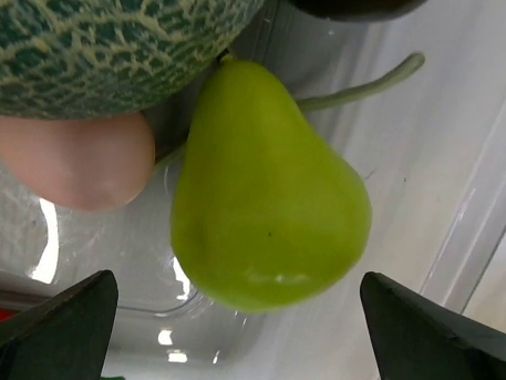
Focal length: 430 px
Input: If someone pokes the left side of the melon @ (58, 27) from the camera's perspective, does it slide closer or farther with respect to the green pear @ (268, 193)?
Output: closer
Input: To make the green pear @ (268, 193) bump the melon @ (58, 27) by a sideways shove, should the shove go rightward or leftward, as the camera sees it?
Output: leftward
